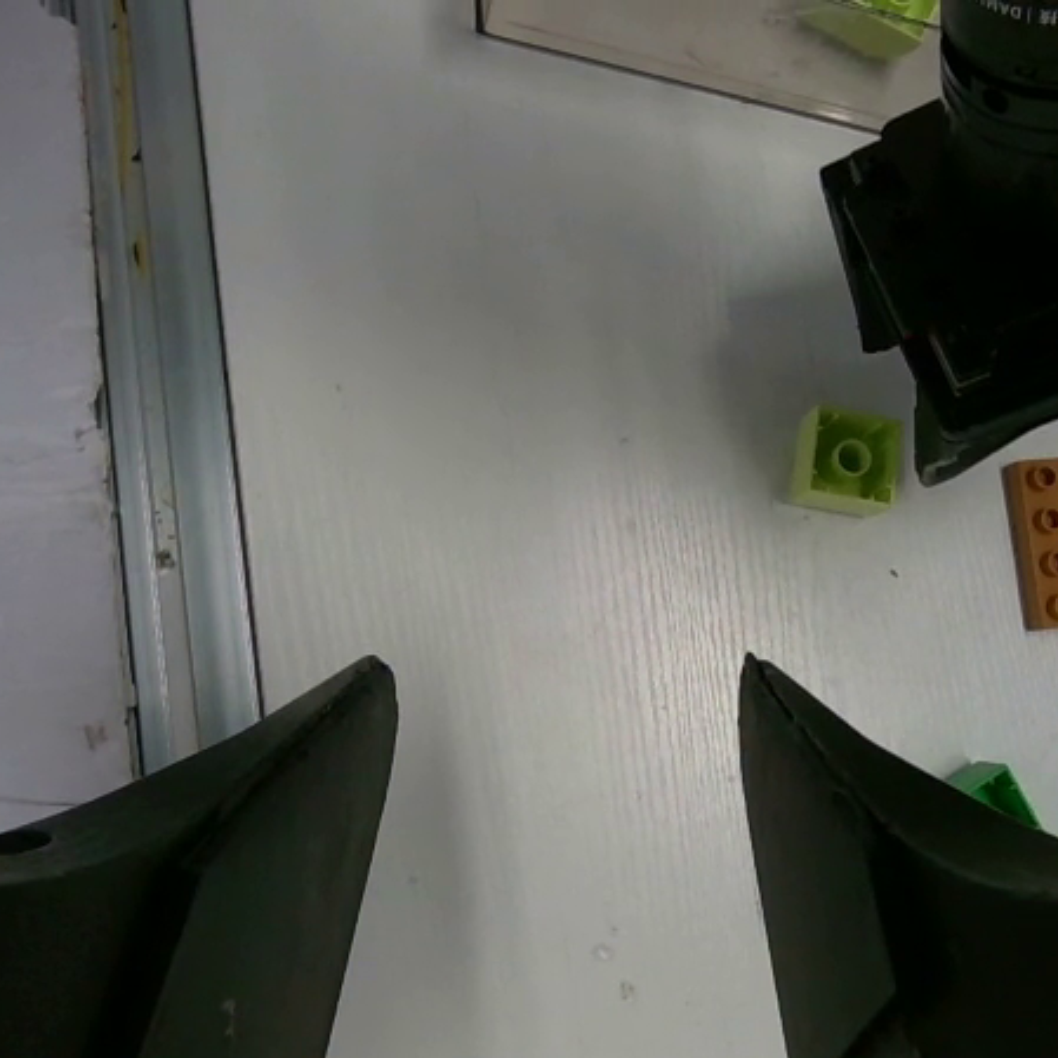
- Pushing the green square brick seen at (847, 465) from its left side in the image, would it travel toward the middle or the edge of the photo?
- The edge.
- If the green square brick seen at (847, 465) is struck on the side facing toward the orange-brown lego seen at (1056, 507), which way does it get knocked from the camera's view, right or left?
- Left.
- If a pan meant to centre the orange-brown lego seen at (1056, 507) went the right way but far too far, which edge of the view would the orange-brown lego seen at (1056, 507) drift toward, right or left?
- Left.
